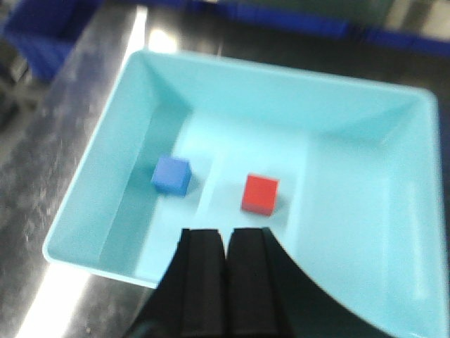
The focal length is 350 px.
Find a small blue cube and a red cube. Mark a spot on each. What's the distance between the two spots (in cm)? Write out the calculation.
Small blue cube: pixel (172, 172), depth: about 38.7 cm
Red cube: pixel (260, 193), depth: about 36.6 cm
Offset in the image plane: about 9.8 cm
Depth offset = 38.7 - 36.6 = 2.1 cm
Distance = sqrt(offset in the image plane^2 + depth offset^2) = sqrt(9.8^2 + 2.1^2) = 10.0 cm
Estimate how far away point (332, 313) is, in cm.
7.4
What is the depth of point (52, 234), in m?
0.289
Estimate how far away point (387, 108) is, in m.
0.380
